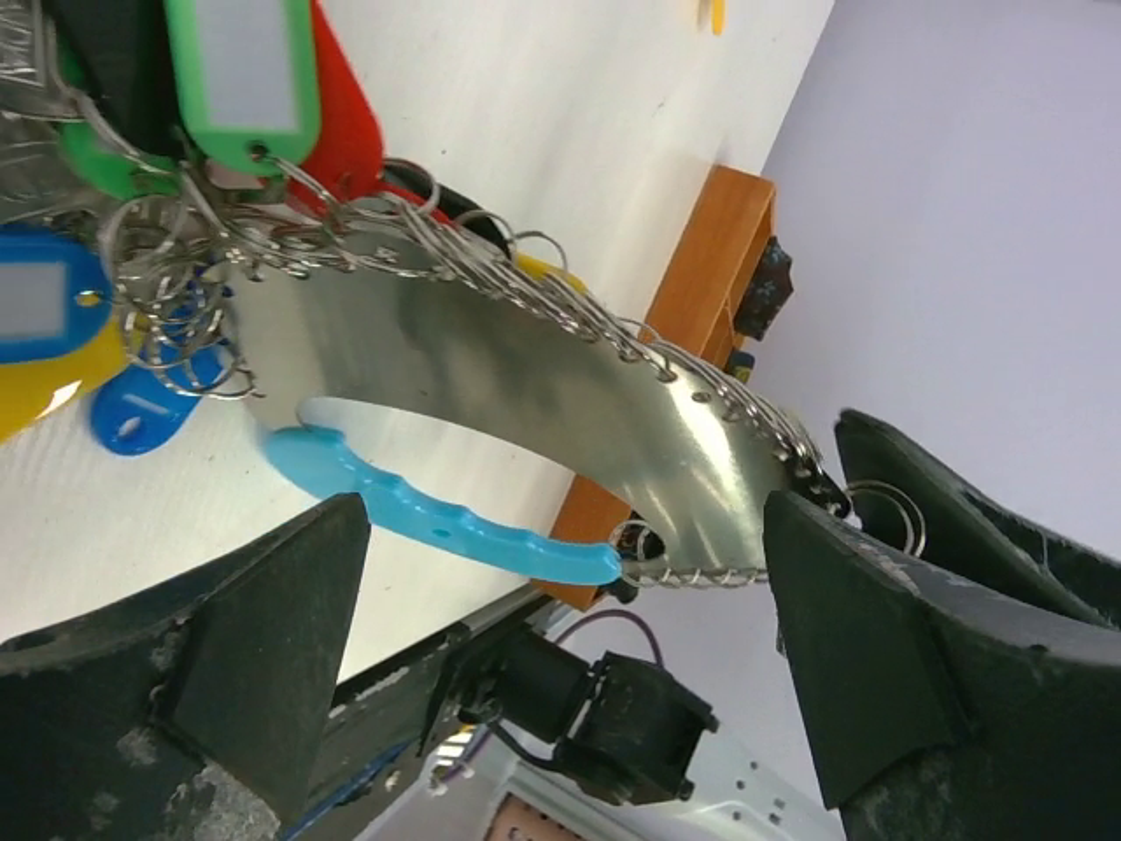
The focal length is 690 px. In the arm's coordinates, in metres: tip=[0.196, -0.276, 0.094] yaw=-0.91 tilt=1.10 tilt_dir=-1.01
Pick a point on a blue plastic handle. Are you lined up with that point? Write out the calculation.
Blue plastic handle: at (312, 456)
Spot straight below the gripper: (309, 393)
Gap right in the image ≈ -0.007 m
Gap up in the image ≈ -0.021 m
Image right, in the arm's axes = (cos(yaw), sin(yaw)) = (cos(-0.91), sin(-0.91)) = (0.614, -0.790)
Image up, in the arm's axes = (-sin(yaw), cos(yaw)) = (0.790, 0.614)
Move = gap right × image right + gap up × image up = -0.007 × (0.614, -0.790) + (-0.021) × (0.790, 0.614) = (-0.021, -0.007) m
Goal = tip + move = (0.196, -0.276) + (-0.021, -0.007) = (0.175, -0.283) m
Length of the move = √((-0.021)² + (-0.007)²) = 0.022 m
Lined up (within 0.02 m)? 0.022 ≥ 0.02, so no
